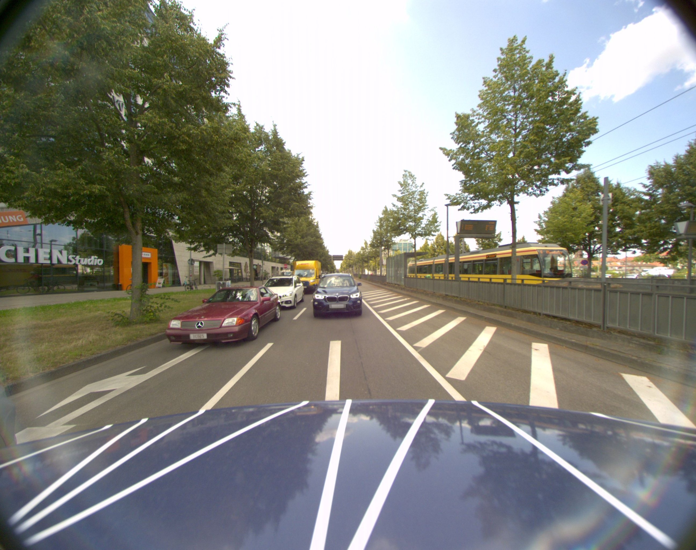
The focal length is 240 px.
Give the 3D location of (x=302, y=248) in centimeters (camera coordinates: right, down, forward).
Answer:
(-649, -409, 3377)

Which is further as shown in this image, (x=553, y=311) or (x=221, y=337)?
(x=553, y=311)

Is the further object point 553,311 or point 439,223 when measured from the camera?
point 439,223

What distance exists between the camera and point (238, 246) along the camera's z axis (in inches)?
747

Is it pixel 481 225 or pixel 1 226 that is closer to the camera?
pixel 481 225

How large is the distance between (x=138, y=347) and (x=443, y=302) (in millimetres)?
11150

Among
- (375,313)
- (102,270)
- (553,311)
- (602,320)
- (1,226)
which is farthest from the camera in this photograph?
(102,270)

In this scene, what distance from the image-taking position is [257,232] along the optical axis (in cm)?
1681

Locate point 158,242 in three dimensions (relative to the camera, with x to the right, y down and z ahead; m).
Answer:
(-7.62, -1.40, 9.75)

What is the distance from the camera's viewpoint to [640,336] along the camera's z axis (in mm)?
4149

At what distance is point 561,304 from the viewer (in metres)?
5.62

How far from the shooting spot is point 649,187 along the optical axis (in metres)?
20.9

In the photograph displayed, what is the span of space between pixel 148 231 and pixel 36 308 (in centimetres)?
681

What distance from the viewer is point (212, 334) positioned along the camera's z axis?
520 cm

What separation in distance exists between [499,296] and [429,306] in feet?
13.6

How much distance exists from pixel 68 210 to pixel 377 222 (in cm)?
2425

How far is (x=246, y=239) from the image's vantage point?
1678cm

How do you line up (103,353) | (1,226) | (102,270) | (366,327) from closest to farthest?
(103,353) → (366,327) → (1,226) → (102,270)

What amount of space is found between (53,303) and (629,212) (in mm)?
45400

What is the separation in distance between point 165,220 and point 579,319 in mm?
12617

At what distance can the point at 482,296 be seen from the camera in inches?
345

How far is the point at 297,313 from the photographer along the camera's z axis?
35.8 feet

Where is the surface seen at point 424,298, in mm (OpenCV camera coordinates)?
(4340, 1197, 14174)
